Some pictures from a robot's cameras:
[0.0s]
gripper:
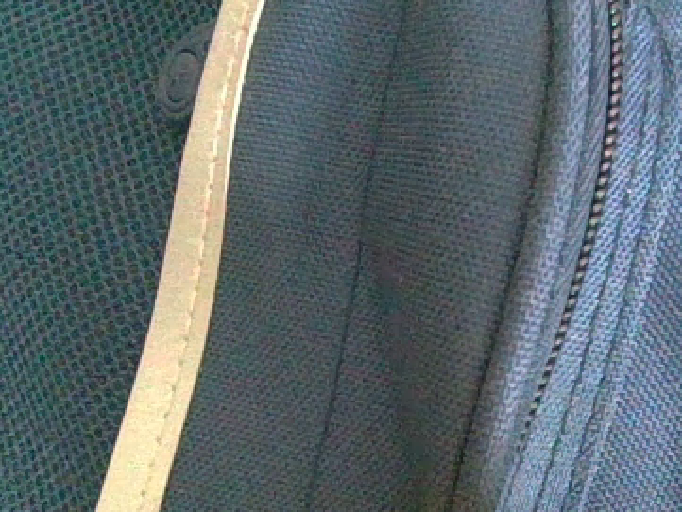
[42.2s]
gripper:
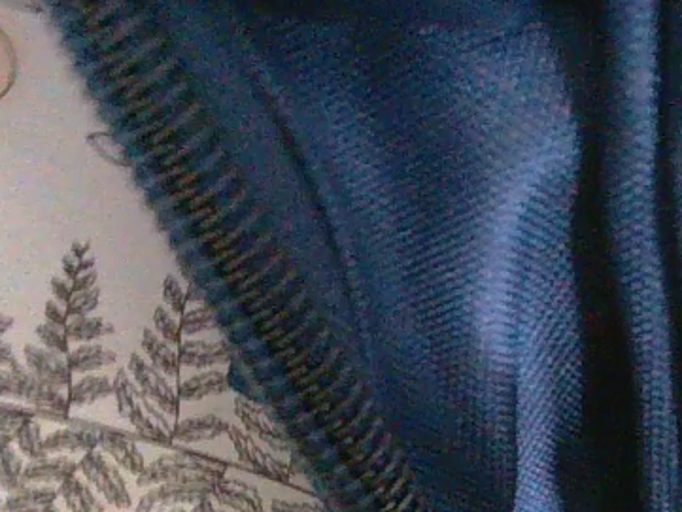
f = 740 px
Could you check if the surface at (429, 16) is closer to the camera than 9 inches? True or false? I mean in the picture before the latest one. true
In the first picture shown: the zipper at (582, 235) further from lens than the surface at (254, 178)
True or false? false
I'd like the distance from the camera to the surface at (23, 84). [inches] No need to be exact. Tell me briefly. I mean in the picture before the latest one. 5 inches or so.
